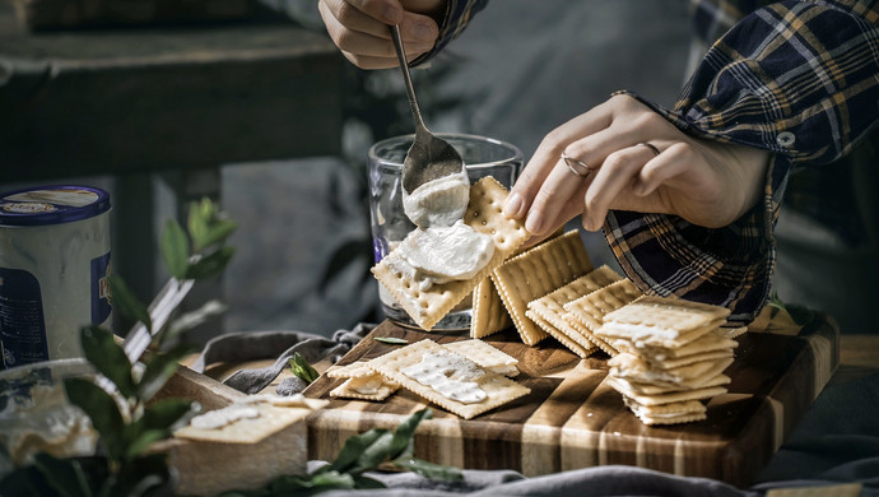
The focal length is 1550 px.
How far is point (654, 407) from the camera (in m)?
0.81
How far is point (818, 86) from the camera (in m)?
0.94
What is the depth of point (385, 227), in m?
1.00
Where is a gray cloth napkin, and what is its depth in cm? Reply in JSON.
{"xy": [277, 352], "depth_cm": 99.9}
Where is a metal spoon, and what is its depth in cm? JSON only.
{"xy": [426, 143], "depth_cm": 91.6}
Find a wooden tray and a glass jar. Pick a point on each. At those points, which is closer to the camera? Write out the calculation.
Wooden tray: at (596, 412), depth ≈ 83.0 cm
Glass jar: at (399, 222), depth ≈ 99.0 cm
Compare the depths: 83.0 < 99.0
Closer to the camera: wooden tray
